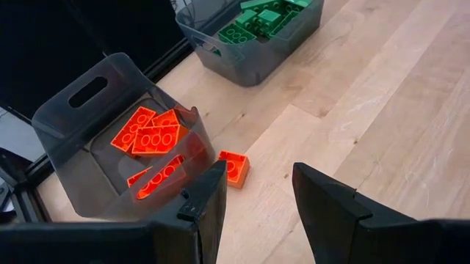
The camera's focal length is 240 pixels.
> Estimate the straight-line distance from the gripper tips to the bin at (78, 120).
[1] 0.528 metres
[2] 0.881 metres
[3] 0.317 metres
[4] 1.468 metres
3
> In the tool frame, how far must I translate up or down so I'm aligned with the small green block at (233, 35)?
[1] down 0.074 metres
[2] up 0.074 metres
2
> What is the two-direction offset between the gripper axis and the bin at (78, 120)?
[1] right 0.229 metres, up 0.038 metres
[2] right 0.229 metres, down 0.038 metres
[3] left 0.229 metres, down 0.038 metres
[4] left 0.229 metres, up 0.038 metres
3
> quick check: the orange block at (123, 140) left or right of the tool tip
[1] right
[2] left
2
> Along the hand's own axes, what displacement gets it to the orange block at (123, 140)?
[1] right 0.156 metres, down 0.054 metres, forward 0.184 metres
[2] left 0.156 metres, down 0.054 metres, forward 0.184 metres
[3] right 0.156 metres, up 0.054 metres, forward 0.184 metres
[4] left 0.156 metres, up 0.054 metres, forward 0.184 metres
2
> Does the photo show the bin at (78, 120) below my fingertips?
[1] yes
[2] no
2
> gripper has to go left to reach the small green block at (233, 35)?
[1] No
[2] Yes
2
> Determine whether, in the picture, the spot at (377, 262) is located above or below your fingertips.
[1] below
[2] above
1
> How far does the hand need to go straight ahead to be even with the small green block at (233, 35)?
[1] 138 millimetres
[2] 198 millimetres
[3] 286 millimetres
3
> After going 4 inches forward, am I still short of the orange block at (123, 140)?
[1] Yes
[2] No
1
